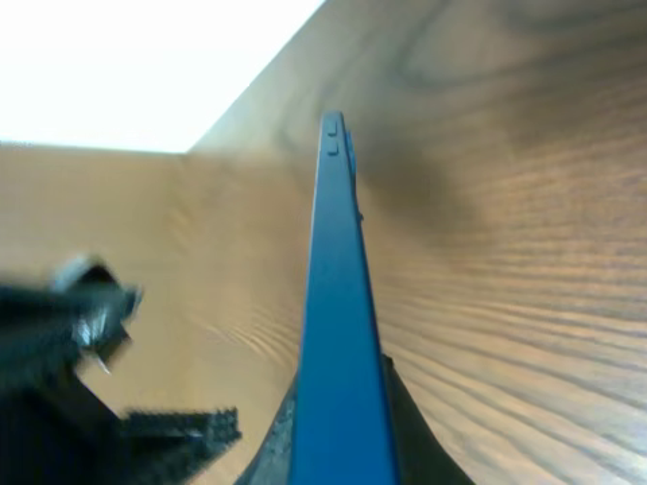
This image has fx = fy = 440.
measured depth of pixel (487, 77): 235 mm
pixel (45, 163) depth value: 836 mm
pixel (592, 248) camera depth: 188 mm
